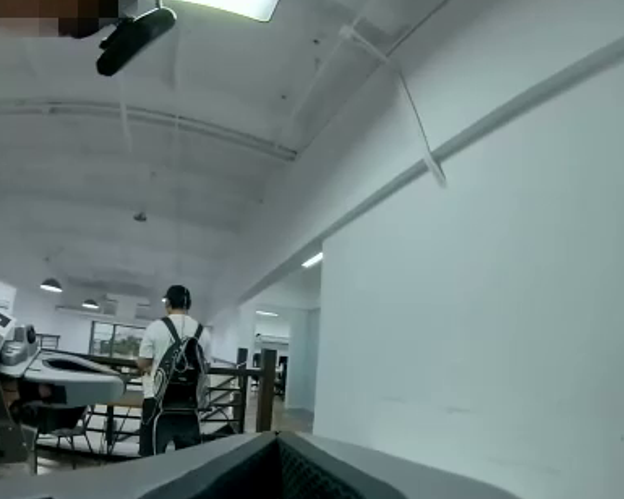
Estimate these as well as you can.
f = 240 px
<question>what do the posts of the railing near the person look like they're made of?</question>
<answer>wood, or something wood-like</answer>
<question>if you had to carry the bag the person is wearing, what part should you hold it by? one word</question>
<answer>straps</answer>
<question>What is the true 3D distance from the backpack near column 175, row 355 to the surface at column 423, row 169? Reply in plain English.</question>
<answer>Estimated: 1.78 metres.</answer>
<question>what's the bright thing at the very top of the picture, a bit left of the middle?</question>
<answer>it's a ceiling light.</answer>
